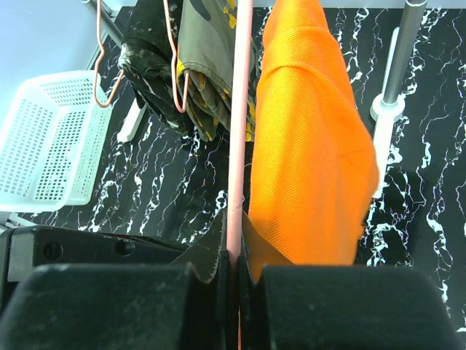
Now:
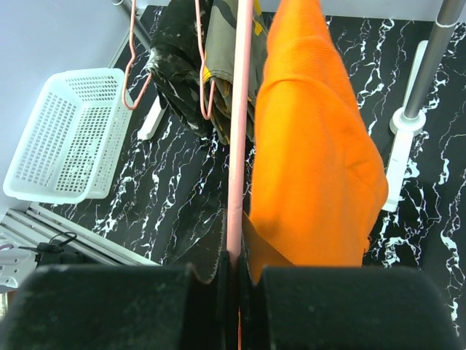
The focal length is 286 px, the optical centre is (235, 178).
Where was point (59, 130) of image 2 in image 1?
[35, 137]
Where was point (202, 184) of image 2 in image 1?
[185, 184]
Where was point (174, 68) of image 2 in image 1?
[147, 64]
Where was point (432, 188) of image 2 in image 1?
[416, 172]
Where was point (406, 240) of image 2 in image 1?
[393, 225]
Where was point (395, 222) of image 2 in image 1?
[381, 208]
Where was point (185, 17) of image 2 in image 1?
[156, 12]
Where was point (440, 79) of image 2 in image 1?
[416, 65]
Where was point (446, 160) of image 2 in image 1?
[427, 144]
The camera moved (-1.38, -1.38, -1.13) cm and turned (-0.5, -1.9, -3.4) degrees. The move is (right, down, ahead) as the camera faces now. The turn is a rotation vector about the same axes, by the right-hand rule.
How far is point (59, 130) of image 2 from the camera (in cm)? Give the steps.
In image 1: (35, 137)
Lens distortion: small
Corrected for the turn = (35, 137) rotated by (0.5, 1.9, 3.4) degrees = (51, 124)
Shift in x = 51 − 59 = -8 px, too small to triangulate
Depth ≈ 79.2 cm
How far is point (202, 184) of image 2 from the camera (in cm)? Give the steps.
In image 1: (185, 184)
Lens distortion: small
Corrected for the turn = (185, 184) rotated by (0.5, 1.9, 3.4) degrees = (195, 179)
Shift in x = 195 − 202 = -7 px, too small to triangulate
Depth ≈ 65.3 cm
